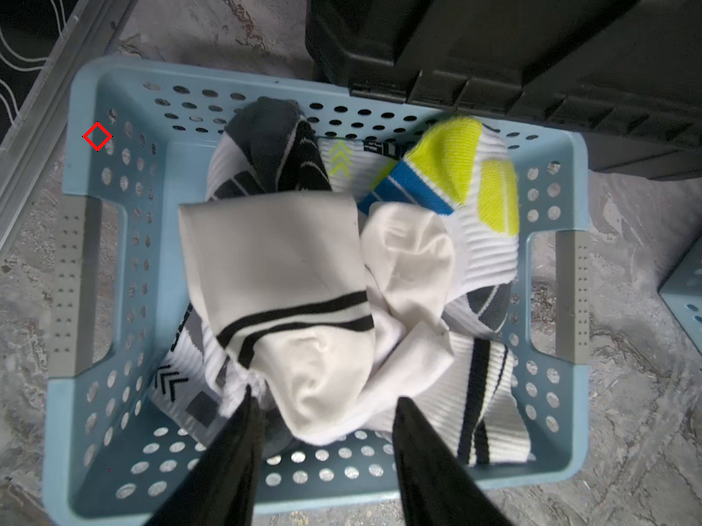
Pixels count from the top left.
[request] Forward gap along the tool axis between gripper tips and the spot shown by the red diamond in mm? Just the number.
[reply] 90
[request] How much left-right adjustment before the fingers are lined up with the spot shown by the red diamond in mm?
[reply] 114 to the left
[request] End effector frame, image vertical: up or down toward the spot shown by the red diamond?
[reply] up
